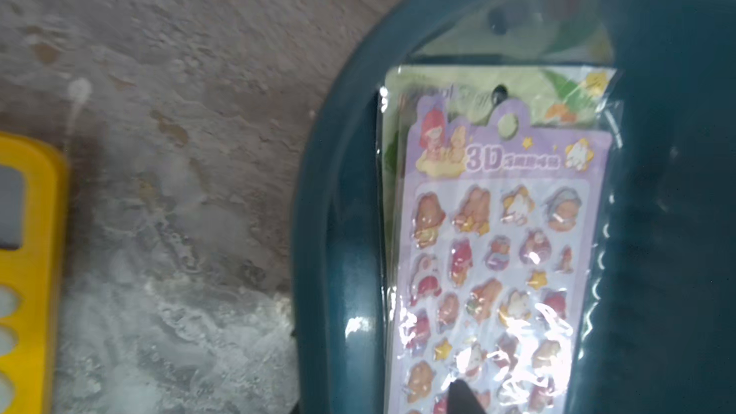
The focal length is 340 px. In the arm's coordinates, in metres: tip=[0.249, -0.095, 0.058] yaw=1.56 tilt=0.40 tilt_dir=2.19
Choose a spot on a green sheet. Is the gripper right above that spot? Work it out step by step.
Green sheet: pixel (558, 85)
Where the gripper would land: (350, 314)
Error right in the picture: about 0.063 m
Error up in the picture: about 0.082 m
Picture right, in the arm's axes = (cos(yaw), sin(yaw)) = (cos(1.56), sin(1.56)) = (0.011, 1.000)
Picture up, in the arm's axes = (-sin(yaw), cos(yaw)) = (-1.000, 0.011)
Move = error right * picture right + error up * picture up = 0.063 * (0.011, 1.000) + 0.082 * (-1.000, 0.011) = (-0.081, 0.064) m
Goal = tip + move = (0.249, -0.095) + (-0.081, 0.064) = (0.168, -0.031) m
Distance to move = sqrt((-0.081)^2 + 0.064^2) = 0.103 m
Lined up (within 0.02 m)? 0.103 >= 0.02, so no
